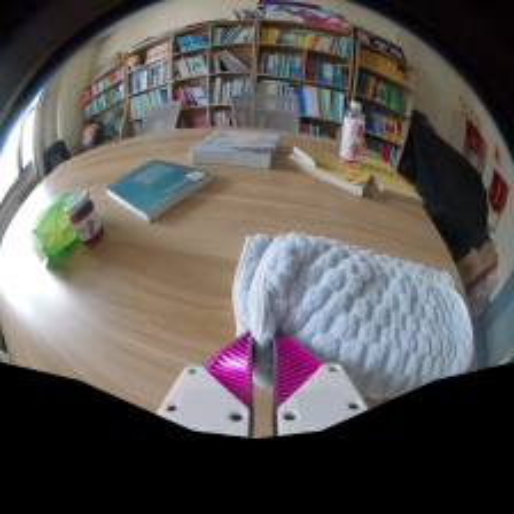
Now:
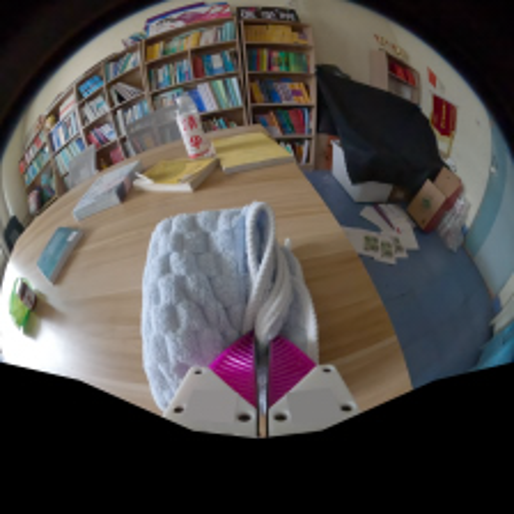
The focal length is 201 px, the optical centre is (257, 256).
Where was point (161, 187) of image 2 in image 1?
[326, 176]
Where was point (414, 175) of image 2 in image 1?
[464, 240]
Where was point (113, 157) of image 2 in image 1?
[197, 122]
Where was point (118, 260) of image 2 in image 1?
[302, 233]
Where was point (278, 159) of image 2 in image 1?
[417, 200]
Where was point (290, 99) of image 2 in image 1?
[382, 132]
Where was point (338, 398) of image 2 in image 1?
on the gripper
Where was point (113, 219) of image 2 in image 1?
[267, 183]
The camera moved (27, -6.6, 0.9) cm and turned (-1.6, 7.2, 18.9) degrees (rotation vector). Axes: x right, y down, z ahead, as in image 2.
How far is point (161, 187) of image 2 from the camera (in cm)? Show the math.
Same point in image 1: (326, 176)
Lens distortion: too large to triangulate
Depth by eye ~ 42.7 cm
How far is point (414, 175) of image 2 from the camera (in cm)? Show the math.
Same point in image 1: (464, 240)
Lens distortion: too large to triangulate
Depth by eye ~ 121.9 cm
